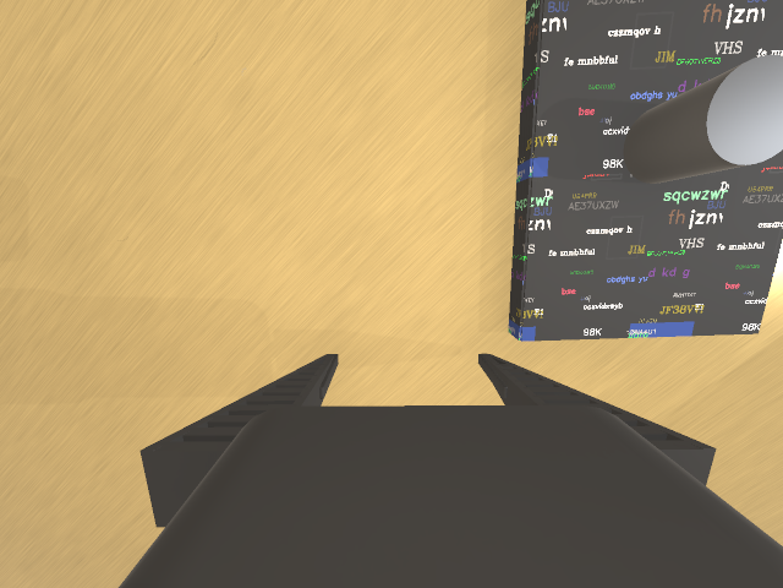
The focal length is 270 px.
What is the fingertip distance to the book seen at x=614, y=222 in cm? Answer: Approximately 12.0 cm
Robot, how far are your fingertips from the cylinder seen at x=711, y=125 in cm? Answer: Approximately 14.4 cm
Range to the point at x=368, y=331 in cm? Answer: Approximately 15.5 cm
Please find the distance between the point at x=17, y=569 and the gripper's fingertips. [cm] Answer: Approximately 32.4 cm
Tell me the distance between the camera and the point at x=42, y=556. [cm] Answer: Approximately 19.2 cm
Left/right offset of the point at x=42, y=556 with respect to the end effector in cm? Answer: 25.6 cm to the left
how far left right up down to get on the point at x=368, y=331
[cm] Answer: 2.2 cm to the left / 1.2 cm up
